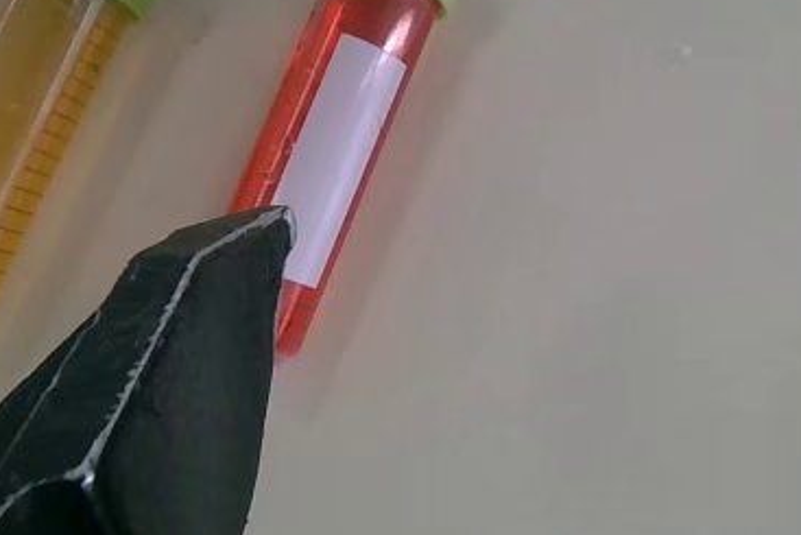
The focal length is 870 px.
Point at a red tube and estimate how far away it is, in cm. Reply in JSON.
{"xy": [359, 44], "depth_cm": 20.3}
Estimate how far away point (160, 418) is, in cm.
6.5
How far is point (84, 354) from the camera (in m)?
0.065
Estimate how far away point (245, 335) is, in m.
0.086
